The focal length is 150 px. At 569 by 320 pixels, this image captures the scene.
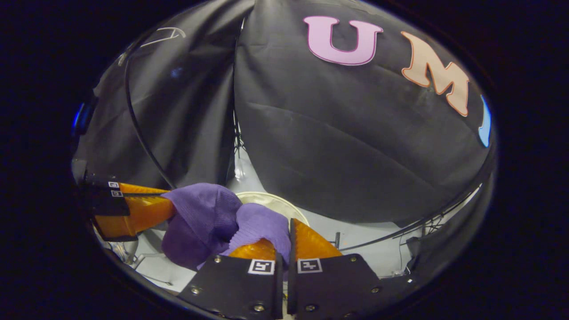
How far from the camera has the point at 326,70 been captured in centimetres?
38.8

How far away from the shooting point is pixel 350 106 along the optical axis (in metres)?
0.425

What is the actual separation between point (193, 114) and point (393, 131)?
832mm

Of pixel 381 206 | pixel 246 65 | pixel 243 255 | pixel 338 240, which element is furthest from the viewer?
pixel 338 240

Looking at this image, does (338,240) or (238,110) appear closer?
(238,110)

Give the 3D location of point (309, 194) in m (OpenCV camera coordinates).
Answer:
(0.140, 0.200, 0.798)

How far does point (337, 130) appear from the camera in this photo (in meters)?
0.502

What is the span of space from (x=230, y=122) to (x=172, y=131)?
1.085 ft

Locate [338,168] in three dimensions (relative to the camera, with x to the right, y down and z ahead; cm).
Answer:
(23.8, 2.4, 60.0)

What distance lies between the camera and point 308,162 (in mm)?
660

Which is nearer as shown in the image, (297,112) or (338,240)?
(297,112)

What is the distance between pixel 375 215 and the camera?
67.6 centimetres

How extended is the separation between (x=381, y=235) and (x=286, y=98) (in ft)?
4.119

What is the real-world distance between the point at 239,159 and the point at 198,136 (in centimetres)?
53.1

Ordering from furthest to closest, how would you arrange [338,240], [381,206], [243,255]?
[338,240]
[381,206]
[243,255]

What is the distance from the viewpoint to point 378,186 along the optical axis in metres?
0.546

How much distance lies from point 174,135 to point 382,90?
36.58 inches

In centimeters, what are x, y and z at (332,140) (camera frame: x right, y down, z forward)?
(18.8, -10.5, 53.6)

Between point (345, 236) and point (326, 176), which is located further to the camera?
point (345, 236)

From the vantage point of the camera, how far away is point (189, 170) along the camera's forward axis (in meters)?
0.754

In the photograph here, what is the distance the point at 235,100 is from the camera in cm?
62.0

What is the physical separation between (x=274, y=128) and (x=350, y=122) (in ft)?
1.108

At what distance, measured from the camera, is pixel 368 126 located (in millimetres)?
431
